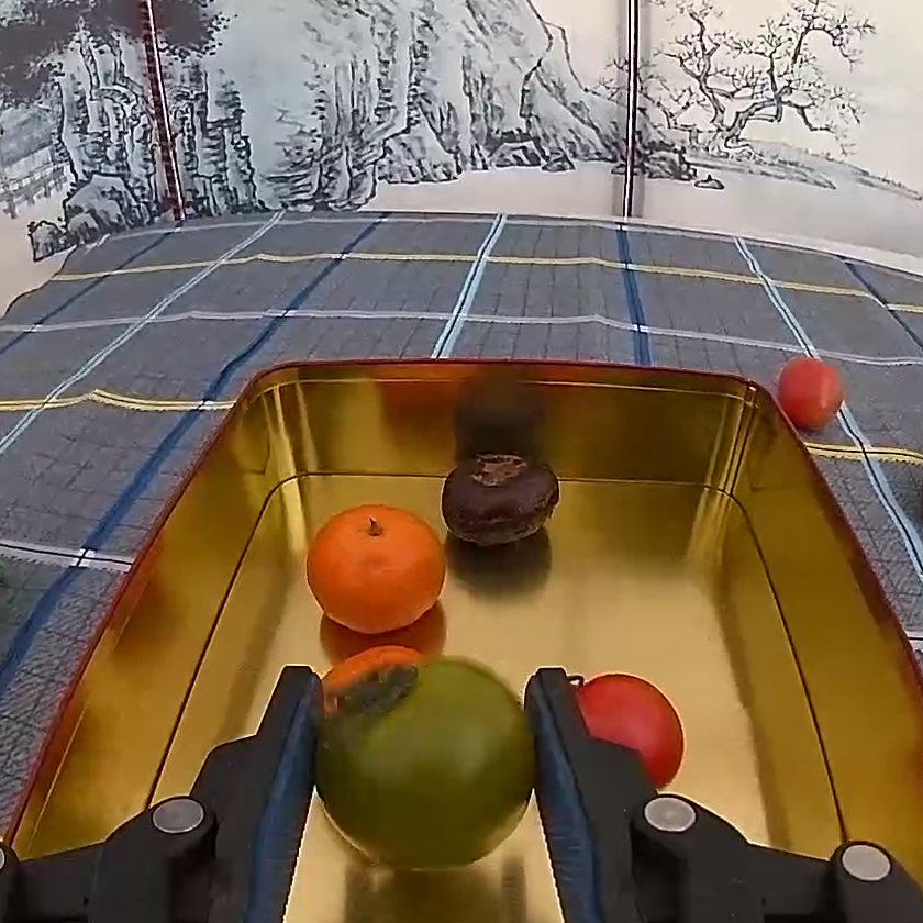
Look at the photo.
(1) Does the orange @ 377,567 have a width smaller than 20 millimetres?
Solution: no
(2) Using the red fruit @ 627,711 as the anchor, say whether the green fruit @ 426,752 is right or left of it in the image.
Solution: left
(3) To get the red fruit @ 627,711 over to the orange @ 377,567, would it have to go right or left in the image?
Solution: left
(4) Is the orange @ 377,567 closer to the camera or farther from it than the green fruit @ 426,752?
Solution: farther
(5) In comparison to the green fruit @ 426,752, how is the red fruit @ 627,711 placed relative to the camera: closer or farther?
Solution: farther
